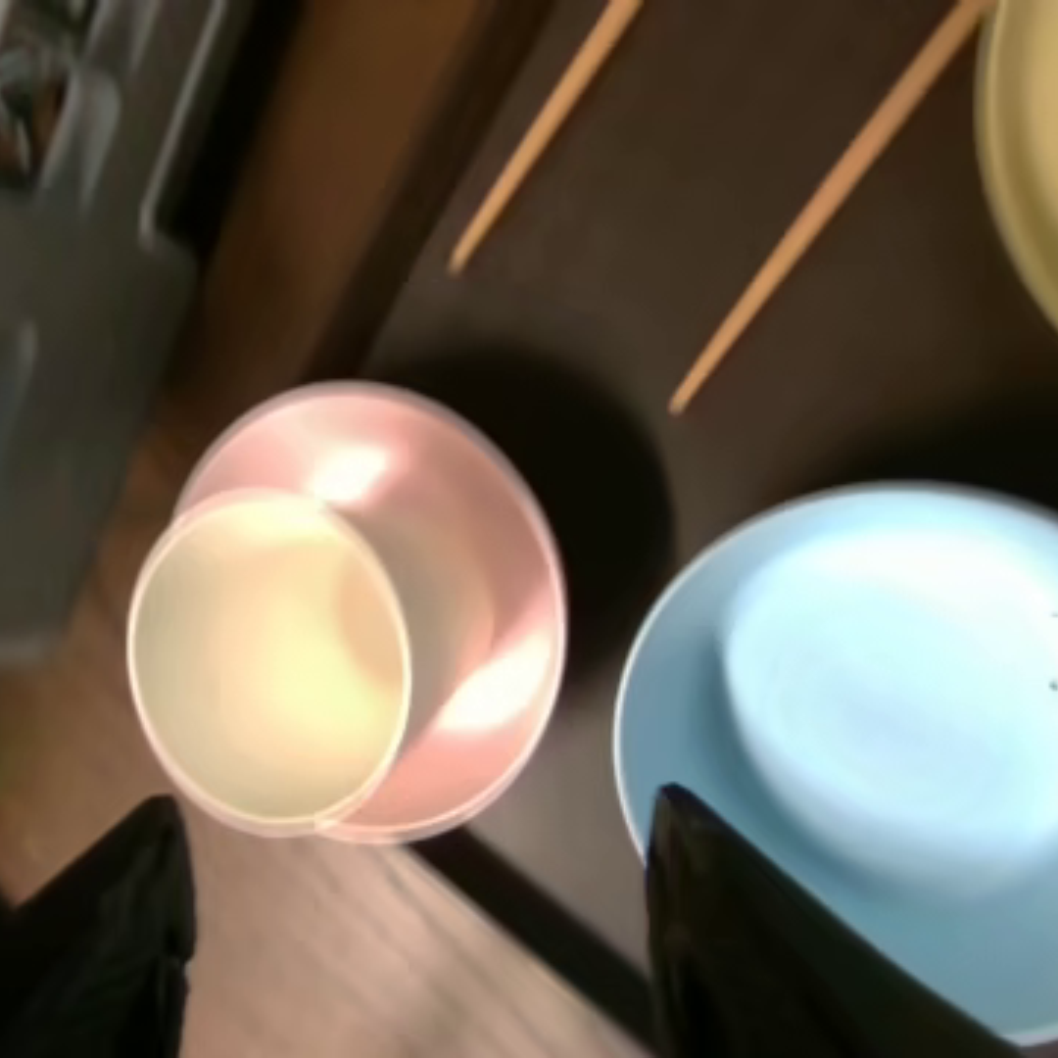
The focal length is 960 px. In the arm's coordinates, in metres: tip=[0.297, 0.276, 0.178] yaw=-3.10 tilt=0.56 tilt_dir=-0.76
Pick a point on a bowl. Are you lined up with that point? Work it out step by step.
Bowl: pixel (927, 689)
Going straight down, the gripper lands at: (642, 656)
Error right in the image ≈ 0.063 m
Error up in the image ≈ -0.011 m
Image right, in the arm's axes = (cos(yaw), sin(yaw)) = (cos(-3.10), sin(-3.10)) = (-0.999, -0.042)
Image up, in the arm's axes = (-sin(yaw), cos(yaw)) = (0.042, -0.999)
Move = error right * image right + error up * image up = 0.063 * (-0.999, -0.042) + (-0.011) * (0.042, -0.999) = (-0.063, 0.008) m
New position = tip + move = (0.297, 0.276) + (-0.063, 0.008) = (0.234, 0.284) m
Length of the move = sqrt((-0.063)^2 + 0.008^2) = 0.064 m
Lined up (within 0.02 m)? 0.064 >= 0.02, so no
